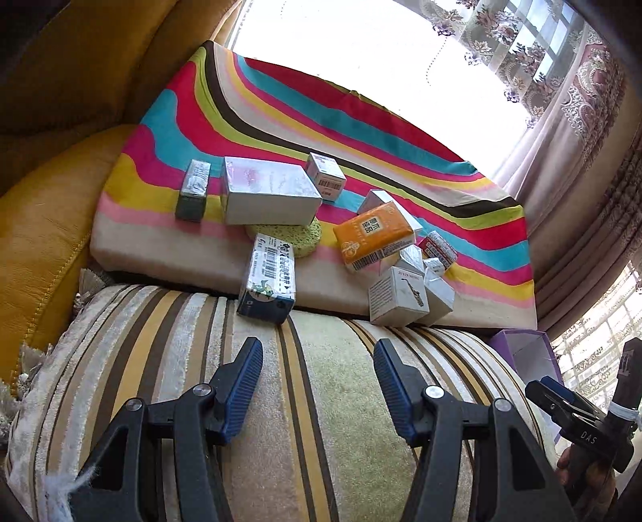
- Report x, y, z in centimeters for the green sponge, relative to the camera, with axes x right, y down, z forward.
= [-1.1, -3.7, 22.8]
